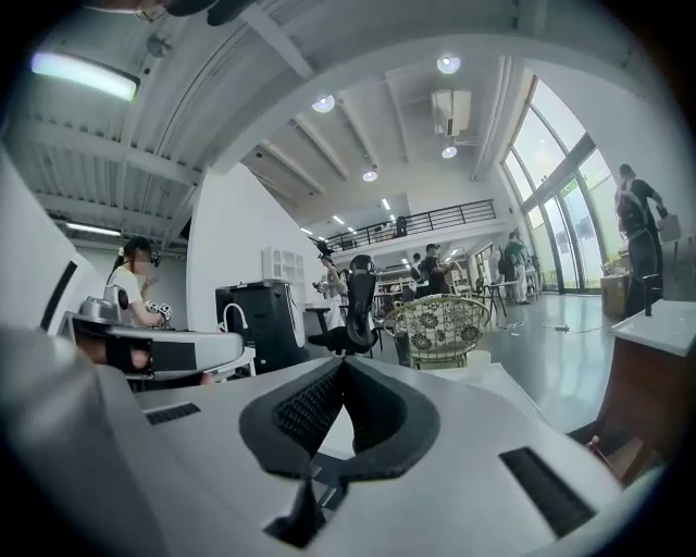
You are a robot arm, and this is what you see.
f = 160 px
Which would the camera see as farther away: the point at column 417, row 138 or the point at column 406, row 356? point at column 417, row 138
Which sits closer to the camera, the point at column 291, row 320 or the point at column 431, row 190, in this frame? point at column 291, row 320
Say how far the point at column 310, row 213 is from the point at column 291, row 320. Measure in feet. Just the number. 19.4
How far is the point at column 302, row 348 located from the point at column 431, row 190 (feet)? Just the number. 20.2
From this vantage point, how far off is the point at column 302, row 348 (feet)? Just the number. 6.0
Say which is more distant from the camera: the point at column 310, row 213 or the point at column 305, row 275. point at column 310, row 213
